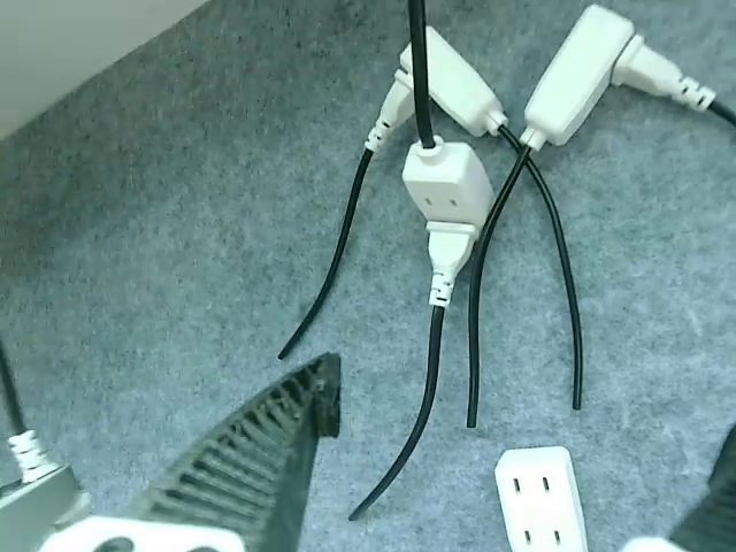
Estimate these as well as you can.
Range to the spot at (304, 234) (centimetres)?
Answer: 29.8cm
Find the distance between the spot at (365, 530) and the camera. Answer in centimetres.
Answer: 27.1cm
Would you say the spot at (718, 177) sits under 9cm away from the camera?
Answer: No
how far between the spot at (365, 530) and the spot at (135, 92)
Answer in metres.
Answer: 0.327m
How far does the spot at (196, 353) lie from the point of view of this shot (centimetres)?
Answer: 33.3cm
